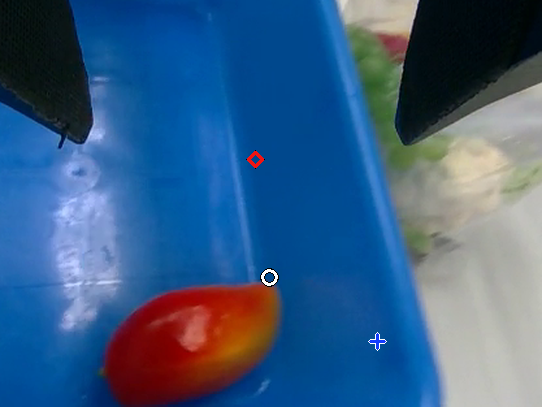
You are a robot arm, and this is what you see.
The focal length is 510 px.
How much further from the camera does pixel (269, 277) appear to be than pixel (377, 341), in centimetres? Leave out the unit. 7.6
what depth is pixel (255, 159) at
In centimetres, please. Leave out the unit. 37.2
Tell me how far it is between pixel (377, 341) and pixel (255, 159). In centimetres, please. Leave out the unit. 15.8
